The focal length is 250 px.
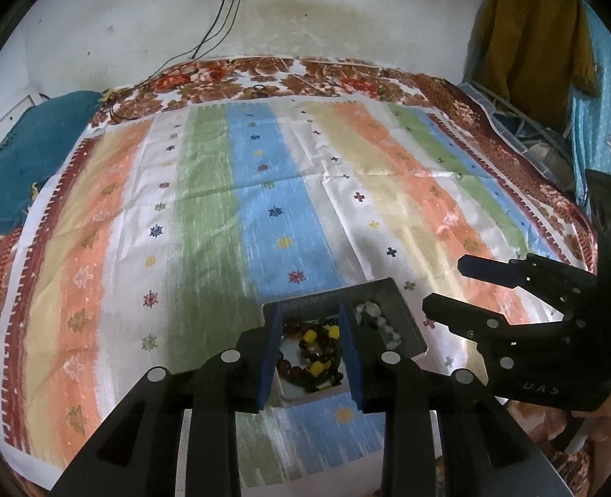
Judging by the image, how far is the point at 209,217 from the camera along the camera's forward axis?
1.164 ft

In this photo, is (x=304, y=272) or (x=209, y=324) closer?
(x=209, y=324)

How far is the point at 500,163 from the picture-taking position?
0.67 metres

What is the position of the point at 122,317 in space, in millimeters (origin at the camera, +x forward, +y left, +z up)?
(236, 227, -84)

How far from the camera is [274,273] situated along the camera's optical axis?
31.0 cm

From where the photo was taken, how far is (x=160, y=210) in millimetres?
351

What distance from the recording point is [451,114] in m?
0.83

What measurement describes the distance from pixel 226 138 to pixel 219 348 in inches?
17.12

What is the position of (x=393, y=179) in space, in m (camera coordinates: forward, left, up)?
(0.455, -0.174, 0.136)

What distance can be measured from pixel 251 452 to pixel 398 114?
0.90 metres

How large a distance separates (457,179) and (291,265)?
1.576 ft

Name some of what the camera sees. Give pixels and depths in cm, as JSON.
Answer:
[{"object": "floral blanket", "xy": [306, 72], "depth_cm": 74.4}]

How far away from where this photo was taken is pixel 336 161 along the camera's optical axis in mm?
466

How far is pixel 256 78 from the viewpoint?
2.327 ft

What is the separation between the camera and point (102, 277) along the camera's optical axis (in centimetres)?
26.1

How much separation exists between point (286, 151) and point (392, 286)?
0.35 metres

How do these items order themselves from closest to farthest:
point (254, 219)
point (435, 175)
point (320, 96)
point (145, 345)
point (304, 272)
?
point (145, 345) → point (304, 272) → point (254, 219) → point (435, 175) → point (320, 96)

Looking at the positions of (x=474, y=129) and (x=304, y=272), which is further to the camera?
(x=474, y=129)
